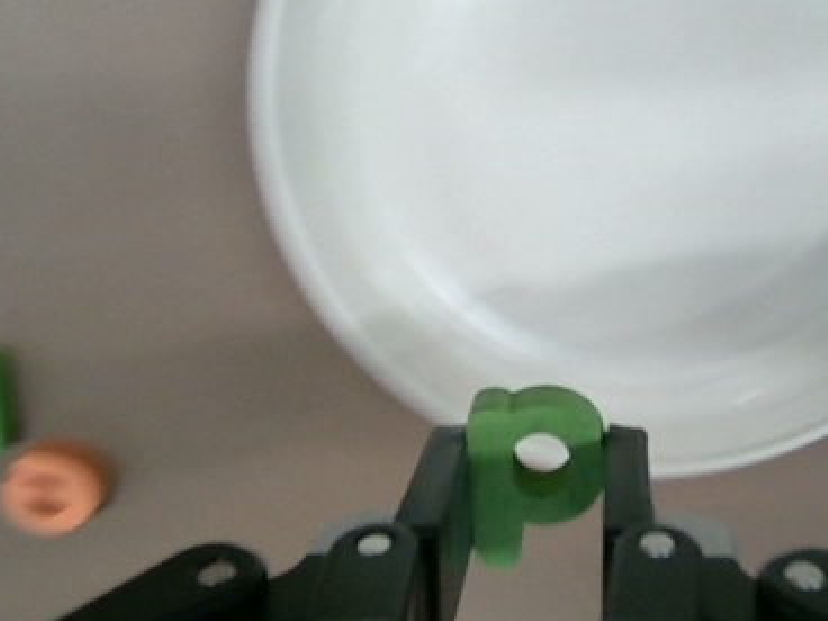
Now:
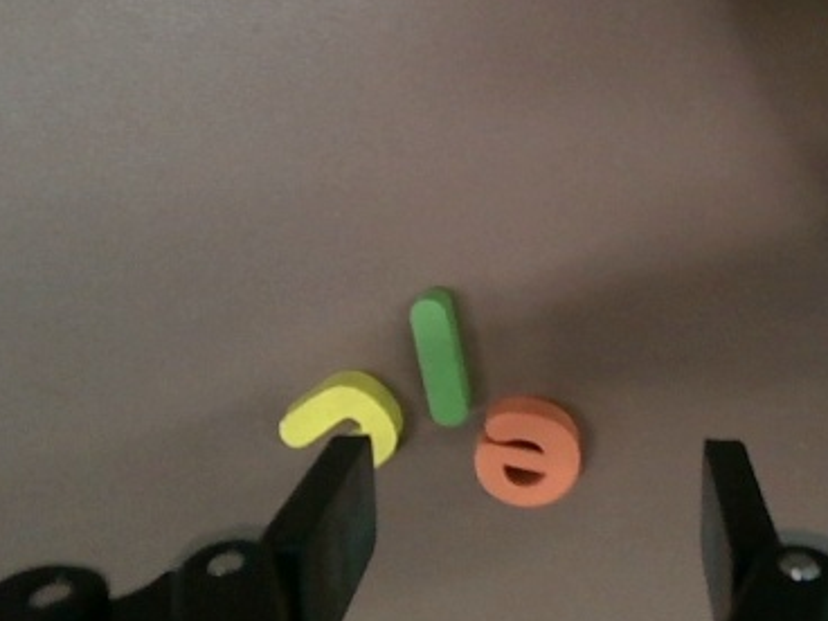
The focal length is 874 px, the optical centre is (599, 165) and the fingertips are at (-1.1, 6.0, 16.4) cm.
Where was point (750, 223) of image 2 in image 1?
[258, 329]
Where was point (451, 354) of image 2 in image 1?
out of view
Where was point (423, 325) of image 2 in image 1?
out of view
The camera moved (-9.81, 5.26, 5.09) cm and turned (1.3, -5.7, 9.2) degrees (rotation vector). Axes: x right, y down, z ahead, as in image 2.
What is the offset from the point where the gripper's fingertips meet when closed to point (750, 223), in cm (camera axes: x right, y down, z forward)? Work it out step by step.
Match in image 1: (258, 329)
Lens distortion: small
Without the rotation = (258, 329) rotated by (-1.3, 5.7, -9.2) degrees = (384, 388)
Parallax in x = 384 - 750 = -366 px
Pixels from centre = 384 - 599 = -215 px
Depth = (focal length · move right - pixels from centre · move ahead) / parallax = (874 · (-9.81) - (-215) · 5.09) / (-366) = (-8573.94 - (-1094.35)) / (-366) = -7479.59 / (-366) = 20.4 cm
Right of the camera = (x - centre x) · depth / focal length = (750 - 599) · 20.4 / 874 = 3.5 cm
Down from the camera = (y - centre y) · depth / focal length = (223 - 165) · 20.4 / 874 = 1.4 cm
Offset = (right, down, depth) - fingertips = (3.5, 1.4, 20.4) - (-1.1, 6.0, 16.4) = (4.6, -4.6, 4.0) cm
Between the fingers? no
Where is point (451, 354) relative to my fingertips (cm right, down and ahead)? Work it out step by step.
Match in image 1: out of view, so can't triangulate
Estimated depth ≈ 20.0 cm
Right of the camera = (x - centre x) · depth / focal length = (451 - 599) · 20.0 / 874 = -3.4 cm
Down from the camera = (y - centre y) · depth / focal length = (354 - 165) · 20.0 / 874 = 4.3 cm
Offset = (right, down, depth) - fingertips = (-3.4, 4.3, 20.0) - (-1.1, 6.0, 16.4) = (-2.3, -1.7, 3.6) cm
Between the fingers? no
